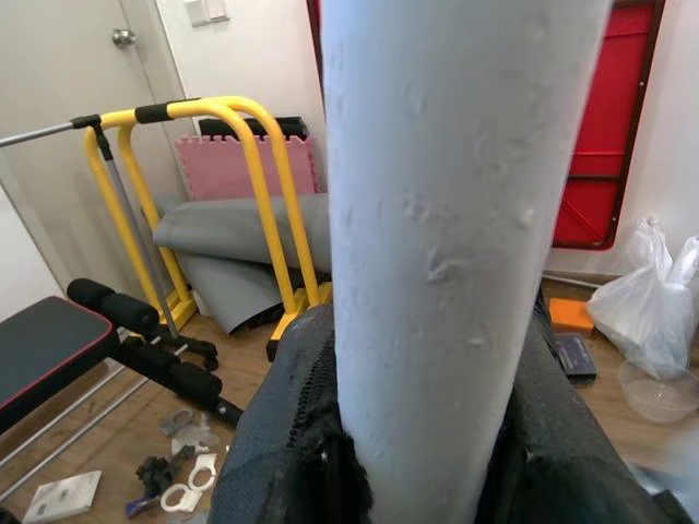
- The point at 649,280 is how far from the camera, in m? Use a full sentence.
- The range from the camera to the point at 649,280 is 1.060 meters.
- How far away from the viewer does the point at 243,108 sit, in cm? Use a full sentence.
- Seen from the camera, the point at 243,108 lies at a depth of 110.3 centimeters.
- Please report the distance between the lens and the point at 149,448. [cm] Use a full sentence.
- The point at 149,448 appears at a camera distance of 107.7 centimeters.
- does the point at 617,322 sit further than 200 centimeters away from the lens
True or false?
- False.
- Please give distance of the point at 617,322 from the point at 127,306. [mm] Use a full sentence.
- As the crow flies, the point at 617,322 to the point at 127,306 is 1108 millimeters.
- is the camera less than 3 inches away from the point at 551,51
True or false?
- True.
